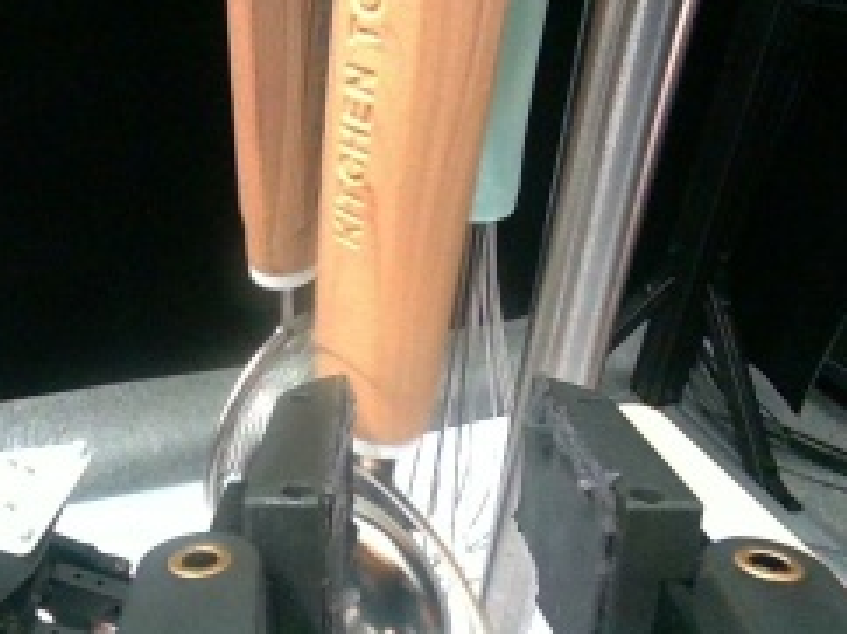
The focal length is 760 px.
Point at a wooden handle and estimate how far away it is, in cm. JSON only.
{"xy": [411, 50], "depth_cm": 9.2}
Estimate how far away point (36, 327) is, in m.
1.194
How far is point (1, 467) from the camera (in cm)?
28.5
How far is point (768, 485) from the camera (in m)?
1.383
